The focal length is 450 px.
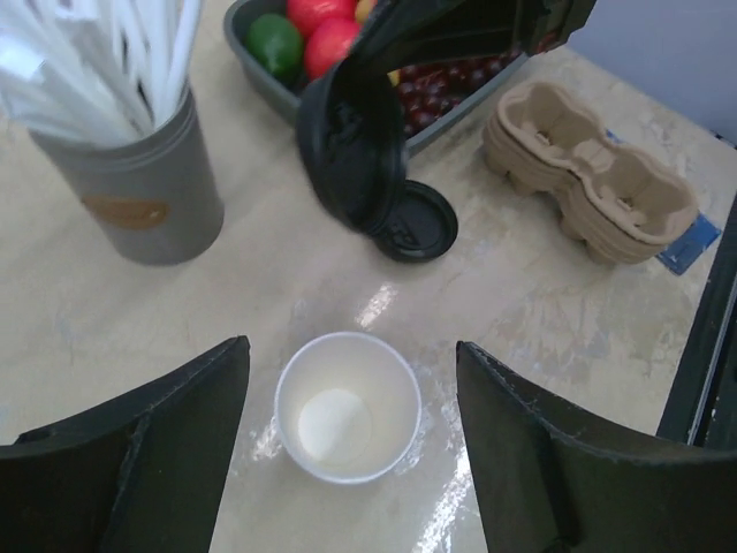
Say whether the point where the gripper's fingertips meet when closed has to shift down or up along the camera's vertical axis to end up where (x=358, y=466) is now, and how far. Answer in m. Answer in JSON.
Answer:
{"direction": "down", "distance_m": 0.120}

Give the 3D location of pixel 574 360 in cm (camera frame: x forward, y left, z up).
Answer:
(42.6, -18.9, -7.6)

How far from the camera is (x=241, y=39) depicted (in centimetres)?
46.0

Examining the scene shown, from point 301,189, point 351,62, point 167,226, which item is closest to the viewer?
point 351,62

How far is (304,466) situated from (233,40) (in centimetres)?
40.5

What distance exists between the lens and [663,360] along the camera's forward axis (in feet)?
1.45

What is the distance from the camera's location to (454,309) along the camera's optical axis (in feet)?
1.41

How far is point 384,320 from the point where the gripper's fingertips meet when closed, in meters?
0.27

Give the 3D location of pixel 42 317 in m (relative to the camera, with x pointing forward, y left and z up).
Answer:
(0.364, 0.274, -0.031)

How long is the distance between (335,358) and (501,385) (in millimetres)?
228

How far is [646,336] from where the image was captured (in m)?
0.45

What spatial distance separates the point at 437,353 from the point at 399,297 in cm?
6.2

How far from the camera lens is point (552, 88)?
47.1 centimetres

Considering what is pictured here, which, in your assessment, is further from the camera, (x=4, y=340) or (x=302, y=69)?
(x=302, y=69)

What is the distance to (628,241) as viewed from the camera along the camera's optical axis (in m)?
0.41

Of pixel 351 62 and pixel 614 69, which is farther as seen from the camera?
pixel 614 69

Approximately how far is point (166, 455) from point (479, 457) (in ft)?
0.25

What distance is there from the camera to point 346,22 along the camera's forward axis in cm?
46.6

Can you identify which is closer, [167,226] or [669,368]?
[167,226]

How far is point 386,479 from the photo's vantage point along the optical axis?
0.35m

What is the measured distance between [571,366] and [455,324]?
0.12 m

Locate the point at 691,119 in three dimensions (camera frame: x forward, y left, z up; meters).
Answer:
(0.645, -0.459, 0.234)

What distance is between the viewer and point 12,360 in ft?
1.14

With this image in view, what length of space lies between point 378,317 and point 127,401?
32.4 centimetres

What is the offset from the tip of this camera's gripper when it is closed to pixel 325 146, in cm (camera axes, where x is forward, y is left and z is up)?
(6.8, 1.6, 8.9)

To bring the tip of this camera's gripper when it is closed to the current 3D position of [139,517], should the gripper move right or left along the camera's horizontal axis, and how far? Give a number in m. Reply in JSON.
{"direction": "left", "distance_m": 0.034}

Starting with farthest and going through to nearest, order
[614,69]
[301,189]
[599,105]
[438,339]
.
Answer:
[614,69]
[599,105]
[301,189]
[438,339]
